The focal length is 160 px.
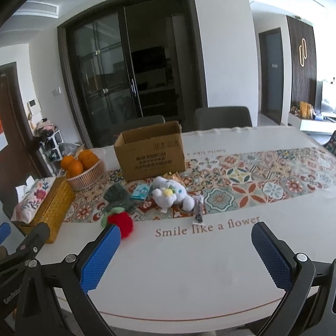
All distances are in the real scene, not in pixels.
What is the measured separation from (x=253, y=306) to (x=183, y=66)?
195.5 centimetres

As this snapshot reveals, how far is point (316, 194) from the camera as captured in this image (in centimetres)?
34.7

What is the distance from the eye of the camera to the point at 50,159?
1732mm

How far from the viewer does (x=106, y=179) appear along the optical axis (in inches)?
25.27

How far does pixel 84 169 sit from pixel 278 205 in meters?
0.714

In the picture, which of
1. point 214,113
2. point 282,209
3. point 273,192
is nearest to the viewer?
point 282,209

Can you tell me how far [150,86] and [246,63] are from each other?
2.463m

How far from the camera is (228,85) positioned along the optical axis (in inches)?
55.70

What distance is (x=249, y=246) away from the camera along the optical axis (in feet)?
0.975

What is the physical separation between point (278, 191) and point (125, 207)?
1.555 ft

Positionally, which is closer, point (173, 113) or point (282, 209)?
point (282, 209)

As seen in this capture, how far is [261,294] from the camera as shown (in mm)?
196

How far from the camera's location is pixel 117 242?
0.346ft

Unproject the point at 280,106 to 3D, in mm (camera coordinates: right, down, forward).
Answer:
(2230, -1302, 2472)

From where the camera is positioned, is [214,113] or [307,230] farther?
[214,113]

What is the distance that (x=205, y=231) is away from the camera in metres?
0.360

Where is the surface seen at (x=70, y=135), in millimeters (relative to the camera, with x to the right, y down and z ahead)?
(-1297, -435, 1783)
